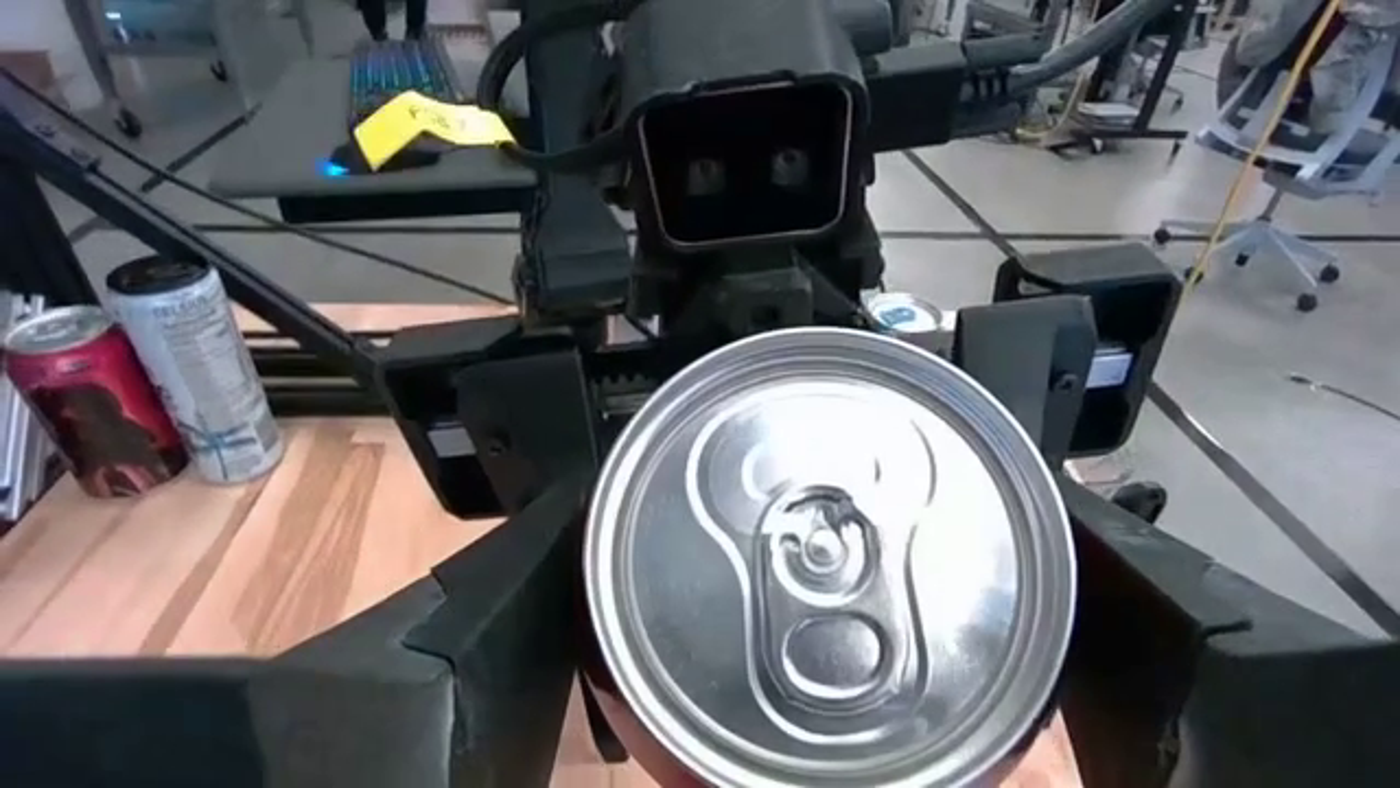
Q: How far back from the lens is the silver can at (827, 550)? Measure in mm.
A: 79 millimetres
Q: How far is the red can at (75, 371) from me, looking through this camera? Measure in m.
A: 0.437 metres
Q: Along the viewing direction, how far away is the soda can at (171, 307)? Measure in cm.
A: 43.5 centimetres
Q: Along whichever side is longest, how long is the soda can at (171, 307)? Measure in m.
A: 0.162 metres
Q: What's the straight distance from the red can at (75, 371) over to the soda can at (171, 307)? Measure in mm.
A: 73 millimetres
